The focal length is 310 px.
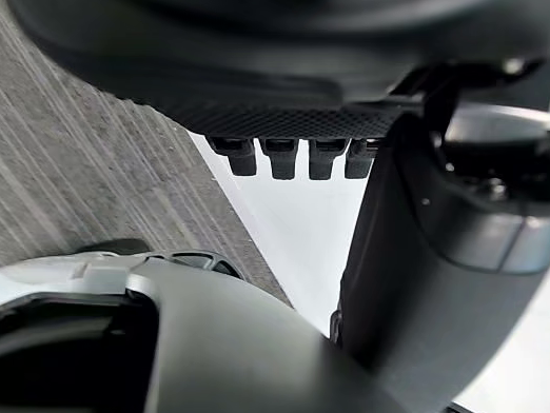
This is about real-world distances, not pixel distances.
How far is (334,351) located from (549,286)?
0.186m

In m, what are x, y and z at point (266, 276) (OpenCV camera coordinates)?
(-0.018, 0.152, 0.677)

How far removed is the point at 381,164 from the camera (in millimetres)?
59

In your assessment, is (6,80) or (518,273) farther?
(6,80)

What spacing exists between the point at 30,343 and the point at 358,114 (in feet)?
0.307

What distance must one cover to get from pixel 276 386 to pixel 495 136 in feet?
0.198

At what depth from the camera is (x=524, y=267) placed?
0.153 ft

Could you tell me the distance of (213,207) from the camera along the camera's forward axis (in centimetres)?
64.6

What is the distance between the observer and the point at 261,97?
5.8cm

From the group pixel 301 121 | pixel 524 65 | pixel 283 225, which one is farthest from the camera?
pixel 283 225

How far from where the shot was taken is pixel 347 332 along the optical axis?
0.238 feet

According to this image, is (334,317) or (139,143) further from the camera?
(139,143)

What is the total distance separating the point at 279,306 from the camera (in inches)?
3.38

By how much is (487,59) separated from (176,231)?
61.3 centimetres

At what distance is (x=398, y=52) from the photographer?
0.155 ft

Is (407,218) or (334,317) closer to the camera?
(407,218)

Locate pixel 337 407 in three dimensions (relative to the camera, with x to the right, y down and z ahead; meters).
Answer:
(0.012, 0.038, 0.056)

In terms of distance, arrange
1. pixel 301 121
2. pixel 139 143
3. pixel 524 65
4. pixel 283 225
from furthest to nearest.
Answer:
pixel 139 143 > pixel 283 225 > pixel 301 121 > pixel 524 65

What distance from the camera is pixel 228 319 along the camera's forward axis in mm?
75

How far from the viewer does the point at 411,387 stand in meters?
0.065

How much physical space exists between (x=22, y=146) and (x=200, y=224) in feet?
0.962

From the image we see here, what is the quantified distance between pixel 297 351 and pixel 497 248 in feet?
0.152

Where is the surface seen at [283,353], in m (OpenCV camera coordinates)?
(0.002, 0.033, 0.068)
